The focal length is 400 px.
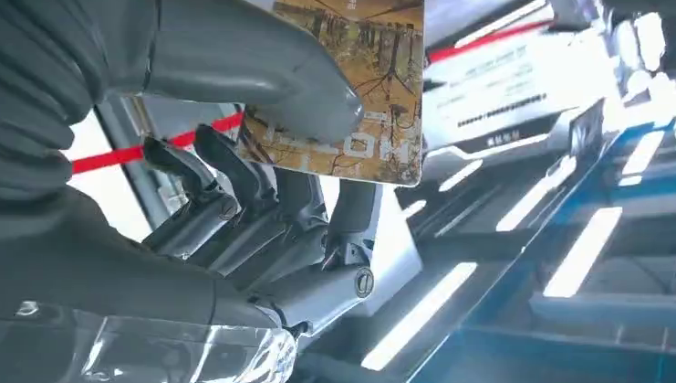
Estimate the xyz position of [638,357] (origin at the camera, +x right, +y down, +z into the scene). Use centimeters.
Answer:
(170.9, 94.7, 219.0)

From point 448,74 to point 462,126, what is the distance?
0.962 meters

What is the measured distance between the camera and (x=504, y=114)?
6.668 m

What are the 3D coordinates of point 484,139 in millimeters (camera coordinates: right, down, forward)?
(2611, -925, 6977)

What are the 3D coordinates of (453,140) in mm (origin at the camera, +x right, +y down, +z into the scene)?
(2154, -950, 7313)

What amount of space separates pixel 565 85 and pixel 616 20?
4.979m

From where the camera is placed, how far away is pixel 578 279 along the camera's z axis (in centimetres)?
274.8

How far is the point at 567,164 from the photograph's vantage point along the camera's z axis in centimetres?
428.0

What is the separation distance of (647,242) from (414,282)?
2.078 metres

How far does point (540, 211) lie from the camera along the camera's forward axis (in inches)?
164.05

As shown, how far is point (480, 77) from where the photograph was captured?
671.8 cm

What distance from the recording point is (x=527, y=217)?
4139 mm

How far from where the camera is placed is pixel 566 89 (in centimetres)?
603.7

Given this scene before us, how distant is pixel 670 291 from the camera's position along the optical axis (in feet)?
8.466

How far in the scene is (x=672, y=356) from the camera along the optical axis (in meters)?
2.072
